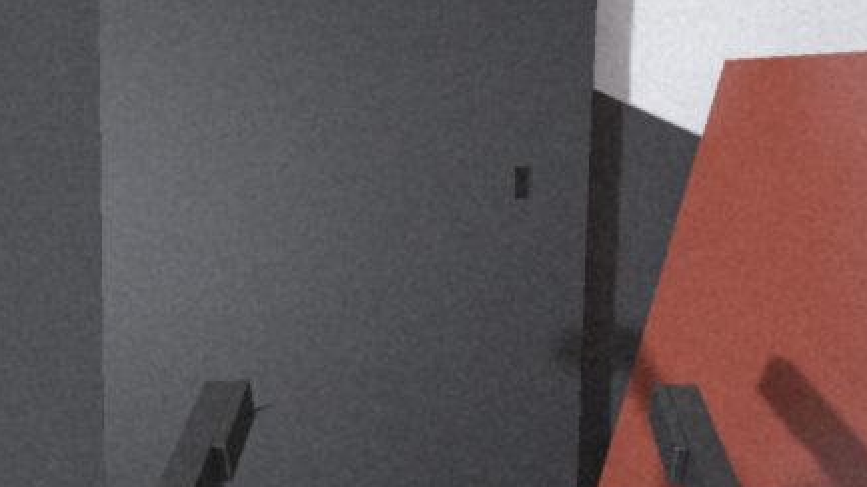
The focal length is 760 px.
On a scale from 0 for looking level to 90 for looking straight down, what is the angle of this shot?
83 deg
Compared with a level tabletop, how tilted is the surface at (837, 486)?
63 deg
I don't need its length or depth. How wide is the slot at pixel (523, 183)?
0.2 in
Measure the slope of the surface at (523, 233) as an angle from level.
0 deg
